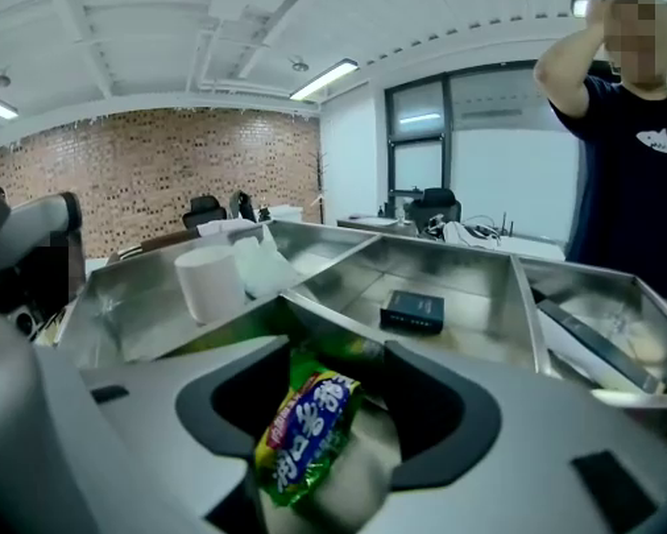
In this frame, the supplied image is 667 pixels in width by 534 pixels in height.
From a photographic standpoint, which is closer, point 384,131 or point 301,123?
point 384,131

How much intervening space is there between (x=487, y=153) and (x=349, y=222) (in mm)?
1944

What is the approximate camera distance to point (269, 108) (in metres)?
2.640

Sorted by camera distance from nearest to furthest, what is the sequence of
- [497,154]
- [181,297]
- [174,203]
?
[181,297]
[497,154]
[174,203]

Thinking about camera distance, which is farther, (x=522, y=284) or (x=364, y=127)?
(x=364, y=127)

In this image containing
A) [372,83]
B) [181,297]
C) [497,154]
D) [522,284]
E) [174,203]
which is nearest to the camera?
[522,284]

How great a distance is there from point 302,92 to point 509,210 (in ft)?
10.175

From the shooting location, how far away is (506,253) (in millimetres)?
219

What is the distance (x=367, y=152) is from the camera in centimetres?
268.0

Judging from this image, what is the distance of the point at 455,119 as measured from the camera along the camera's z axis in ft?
6.289

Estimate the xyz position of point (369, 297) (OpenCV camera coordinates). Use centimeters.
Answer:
(5.7, 4.9, 31.5)

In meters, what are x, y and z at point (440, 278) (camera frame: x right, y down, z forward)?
(0.172, 0.022, 0.298)

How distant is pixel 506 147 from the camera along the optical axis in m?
1.623

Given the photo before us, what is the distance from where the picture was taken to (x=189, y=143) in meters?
2.259

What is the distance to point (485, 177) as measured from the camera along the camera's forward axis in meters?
1.945

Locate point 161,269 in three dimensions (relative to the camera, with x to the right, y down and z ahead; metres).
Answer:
(-0.360, 0.016, 0.349)

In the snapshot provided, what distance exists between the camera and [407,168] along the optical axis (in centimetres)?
265.1

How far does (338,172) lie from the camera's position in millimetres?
3254

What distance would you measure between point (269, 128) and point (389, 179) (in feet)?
7.461

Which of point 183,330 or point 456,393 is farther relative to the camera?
point 183,330

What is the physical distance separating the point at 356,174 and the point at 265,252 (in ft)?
9.937

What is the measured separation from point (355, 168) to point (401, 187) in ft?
2.670

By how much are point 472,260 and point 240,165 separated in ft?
11.644
